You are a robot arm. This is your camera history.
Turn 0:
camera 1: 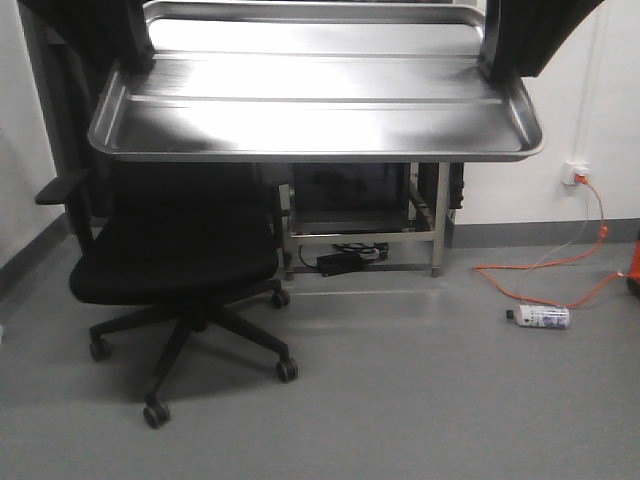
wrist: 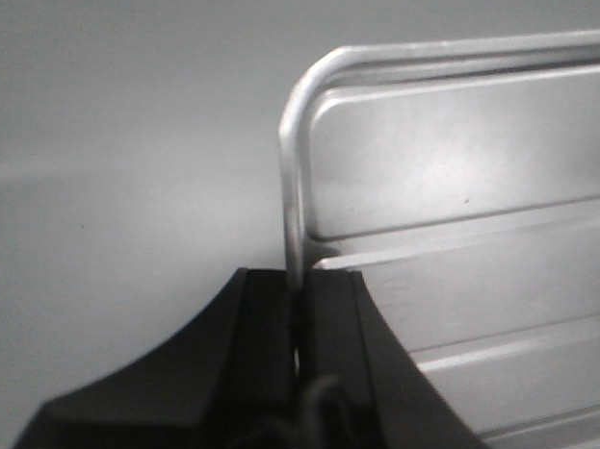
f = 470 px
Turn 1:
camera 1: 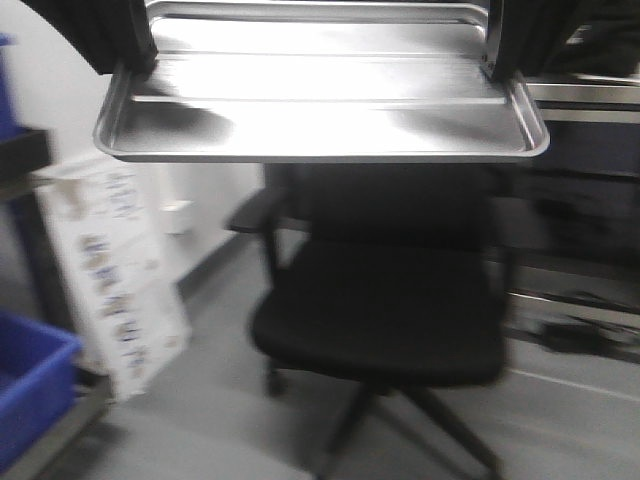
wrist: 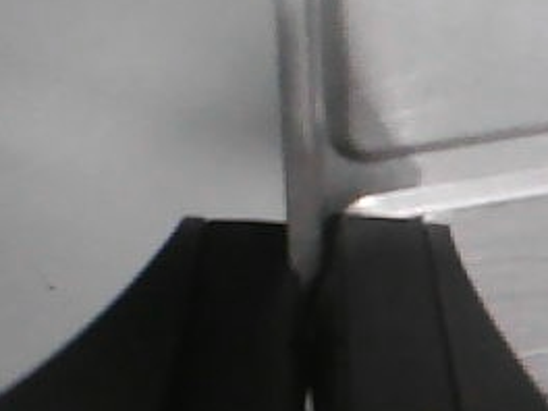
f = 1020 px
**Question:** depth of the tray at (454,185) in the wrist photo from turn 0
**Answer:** approximately 5.9 inches

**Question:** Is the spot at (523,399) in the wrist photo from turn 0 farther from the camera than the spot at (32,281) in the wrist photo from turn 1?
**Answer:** no

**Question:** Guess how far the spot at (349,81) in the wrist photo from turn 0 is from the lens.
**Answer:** approximately 5.1 inches

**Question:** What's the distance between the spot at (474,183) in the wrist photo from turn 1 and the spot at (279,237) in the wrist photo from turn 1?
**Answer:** approximately 1.8 inches

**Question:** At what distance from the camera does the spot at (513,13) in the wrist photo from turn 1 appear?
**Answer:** approximately 5.9 inches

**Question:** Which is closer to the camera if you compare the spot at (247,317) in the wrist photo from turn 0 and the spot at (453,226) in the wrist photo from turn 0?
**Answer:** the spot at (247,317) in the wrist photo from turn 0

